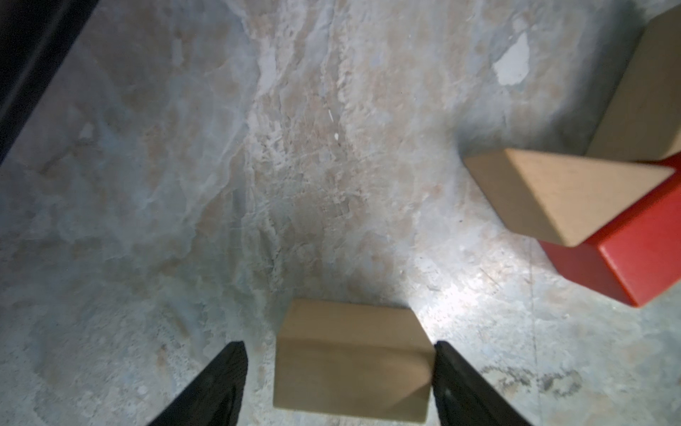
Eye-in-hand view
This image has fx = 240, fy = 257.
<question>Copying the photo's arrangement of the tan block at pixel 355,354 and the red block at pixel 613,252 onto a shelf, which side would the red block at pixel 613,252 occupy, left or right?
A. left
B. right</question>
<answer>B</answer>
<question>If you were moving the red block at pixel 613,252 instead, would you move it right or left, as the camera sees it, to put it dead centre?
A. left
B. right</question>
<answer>A</answer>
